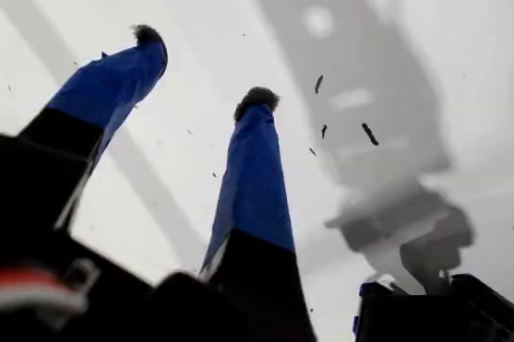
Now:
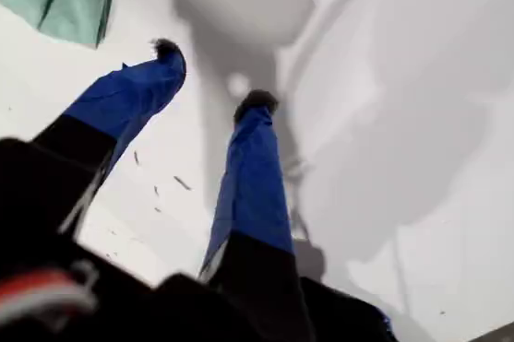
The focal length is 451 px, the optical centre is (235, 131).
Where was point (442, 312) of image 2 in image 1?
out of view
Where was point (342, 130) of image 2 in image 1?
out of view
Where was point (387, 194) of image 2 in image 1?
out of view
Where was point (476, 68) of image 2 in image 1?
out of view
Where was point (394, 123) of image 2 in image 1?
out of view
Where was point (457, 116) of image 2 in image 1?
out of view
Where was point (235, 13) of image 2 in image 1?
out of view
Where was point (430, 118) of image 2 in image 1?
out of view
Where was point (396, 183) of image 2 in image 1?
out of view
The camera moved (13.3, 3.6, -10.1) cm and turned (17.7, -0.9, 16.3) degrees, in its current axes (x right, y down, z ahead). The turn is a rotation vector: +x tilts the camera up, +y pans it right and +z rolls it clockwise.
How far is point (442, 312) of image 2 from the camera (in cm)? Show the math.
Same point in image 1: out of view, so can't triangulate
Depth ≈ 33.7 cm
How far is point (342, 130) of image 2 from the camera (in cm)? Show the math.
Same point in image 1: out of view, so can't triangulate
Depth ≈ 30.3 cm
